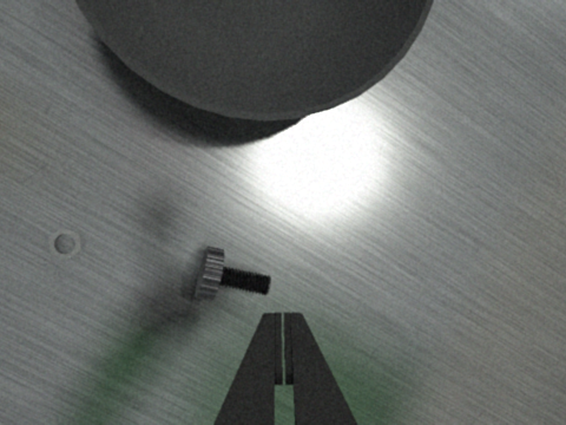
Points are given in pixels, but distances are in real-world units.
est. distance pixel <455, 361> to pixel <368, 103>: 14 cm.
camera range to pixel <368, 103>: 26 cm.
camera-to-bolt at <226, 276> distance: 23 cm.
depth of pixel <440, 282>: 27 cm.
pixel <455, 361> depth: 27 cm.
measured depth of pixel <399, 403>: 26 cm.
the bolt at <226, 276> → pixel <460, 418> length: 15 cm.
